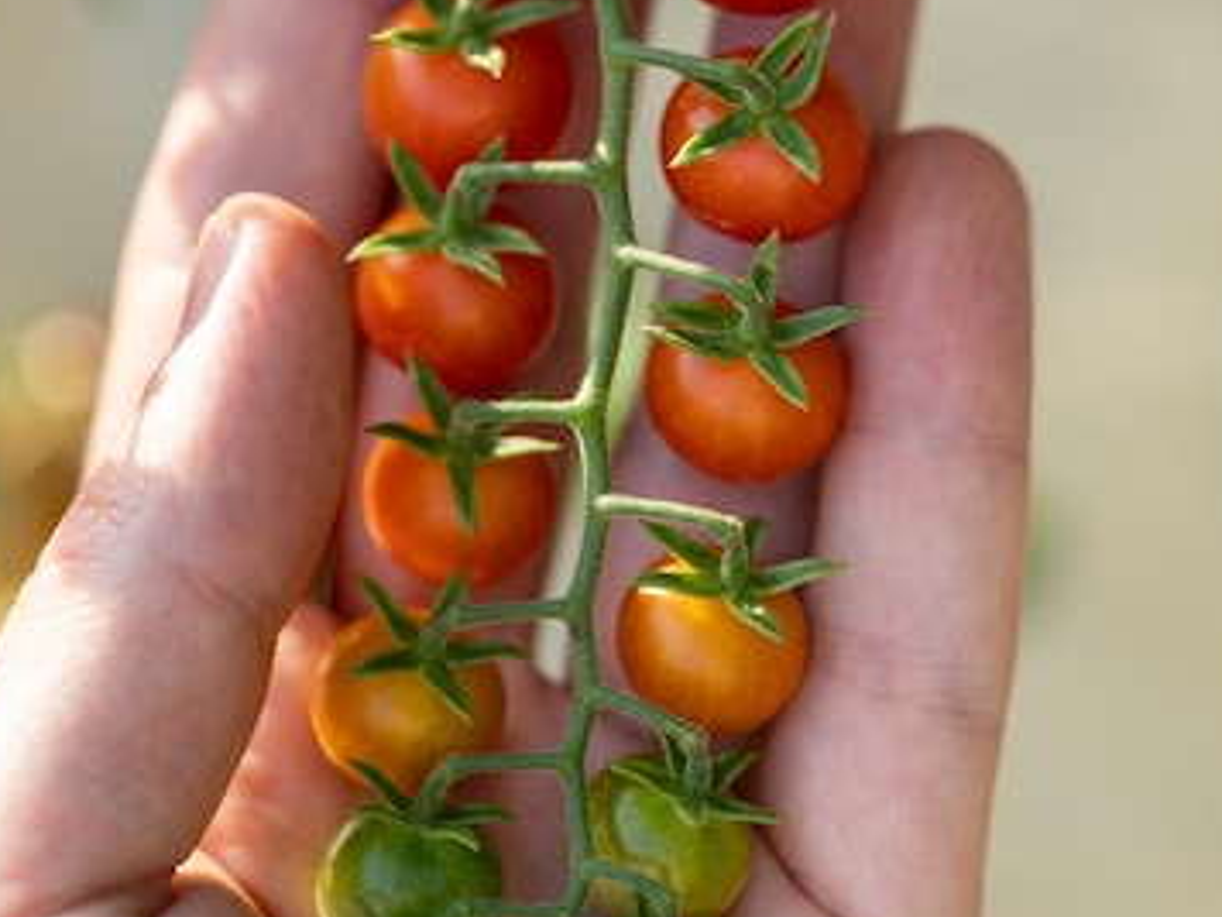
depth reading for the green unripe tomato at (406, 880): 11.5 in.
